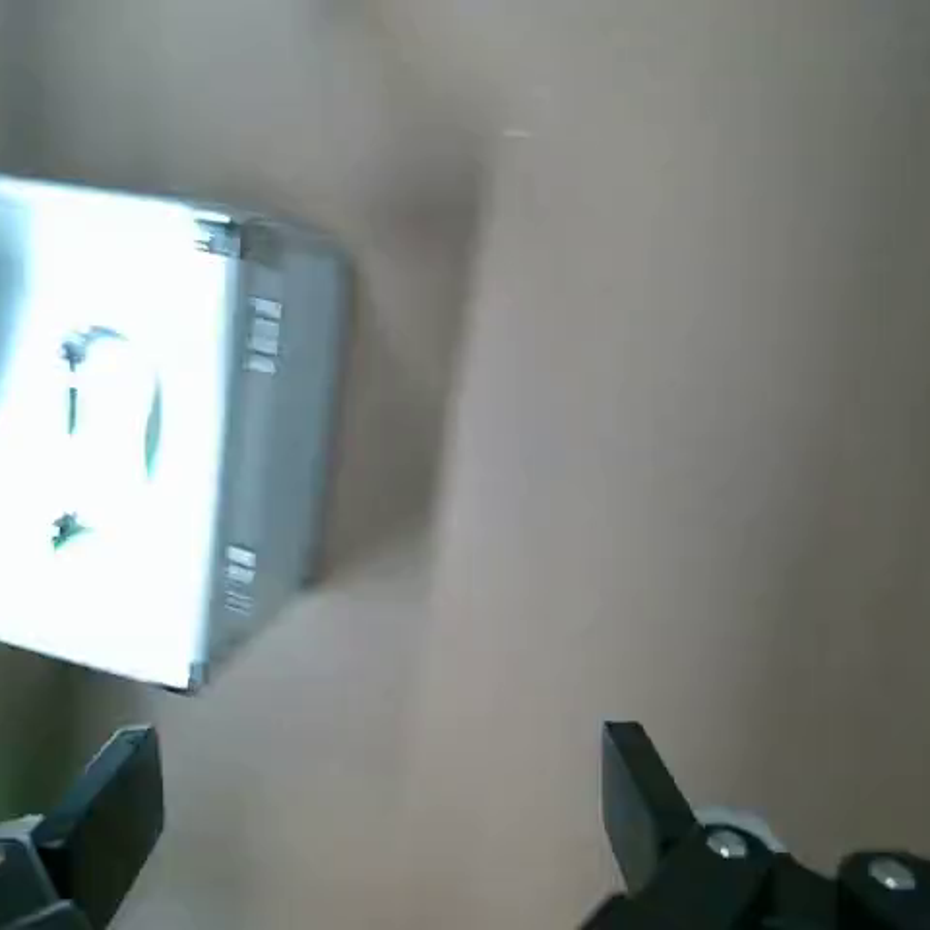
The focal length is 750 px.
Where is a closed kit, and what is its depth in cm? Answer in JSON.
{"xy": [124, 425], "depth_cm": 36.8}
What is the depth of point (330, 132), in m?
0.475
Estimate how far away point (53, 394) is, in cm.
37.2
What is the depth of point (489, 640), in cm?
51.4
